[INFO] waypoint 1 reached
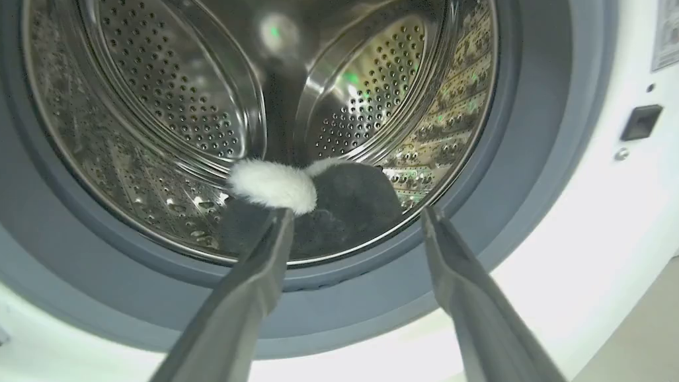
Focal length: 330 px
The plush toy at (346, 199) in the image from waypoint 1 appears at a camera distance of 368 millimetres.
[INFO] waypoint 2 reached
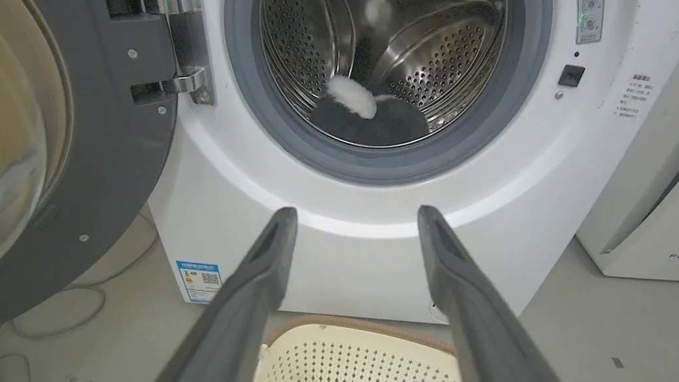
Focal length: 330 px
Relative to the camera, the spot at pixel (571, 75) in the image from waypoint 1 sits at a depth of 157 millimetres.
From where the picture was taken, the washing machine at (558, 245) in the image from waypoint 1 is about 240 millimetres away.
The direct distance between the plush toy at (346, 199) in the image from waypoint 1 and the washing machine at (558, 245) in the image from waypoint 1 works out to 211 millimetres.
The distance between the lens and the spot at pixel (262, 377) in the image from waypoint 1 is 269 millimetres.
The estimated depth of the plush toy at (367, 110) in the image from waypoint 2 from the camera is 528 millimetres.
